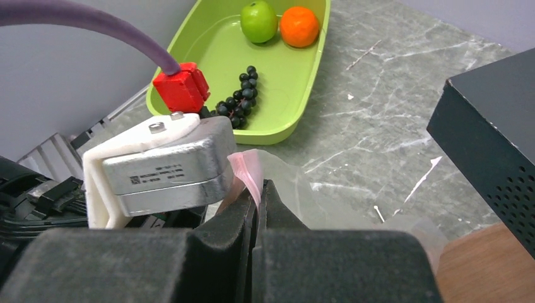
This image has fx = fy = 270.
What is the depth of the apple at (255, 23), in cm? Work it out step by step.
True span ≈ 7.5 cm
Edge pixels: (242, 29), (276, 14)
Apparent span = √((276 - 242)² + (29 - 14)²) = 37 px
Distance = focal length · true span / apparent span = 270 · 7.5 / 37 = 54.7 cm
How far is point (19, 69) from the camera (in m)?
0.45
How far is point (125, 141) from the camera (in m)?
0.10
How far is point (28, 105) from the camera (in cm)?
49.0
